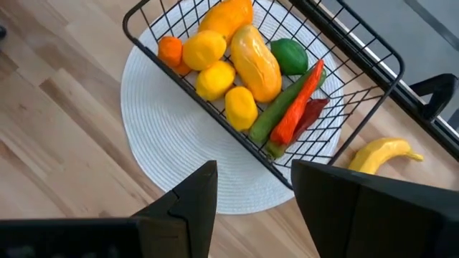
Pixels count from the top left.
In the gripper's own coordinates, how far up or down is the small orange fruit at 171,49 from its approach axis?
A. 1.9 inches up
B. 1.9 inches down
A. 1.9 inches up
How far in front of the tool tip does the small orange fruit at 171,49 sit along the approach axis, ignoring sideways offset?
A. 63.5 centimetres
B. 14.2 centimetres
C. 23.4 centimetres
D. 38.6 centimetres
C. 23.4 centimetres
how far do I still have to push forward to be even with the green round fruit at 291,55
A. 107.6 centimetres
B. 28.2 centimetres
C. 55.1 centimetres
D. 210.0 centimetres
B. 28.2 centimetres
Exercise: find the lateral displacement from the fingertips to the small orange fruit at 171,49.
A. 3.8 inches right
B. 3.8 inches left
B. 3.8 inches left
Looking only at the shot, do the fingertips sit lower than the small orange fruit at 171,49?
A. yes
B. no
A. yes
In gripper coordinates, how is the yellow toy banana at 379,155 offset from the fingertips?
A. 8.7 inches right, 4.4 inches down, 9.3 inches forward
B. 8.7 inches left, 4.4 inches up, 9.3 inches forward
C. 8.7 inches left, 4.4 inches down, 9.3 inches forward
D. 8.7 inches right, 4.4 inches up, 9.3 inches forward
A. 8.7 inches right, 4.4 inches down, 9.3 inches forward
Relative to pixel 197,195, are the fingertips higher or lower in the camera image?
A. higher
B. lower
A. higher
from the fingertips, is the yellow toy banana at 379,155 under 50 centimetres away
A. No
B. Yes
B. Yes
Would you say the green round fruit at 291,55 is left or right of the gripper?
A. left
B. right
B. right
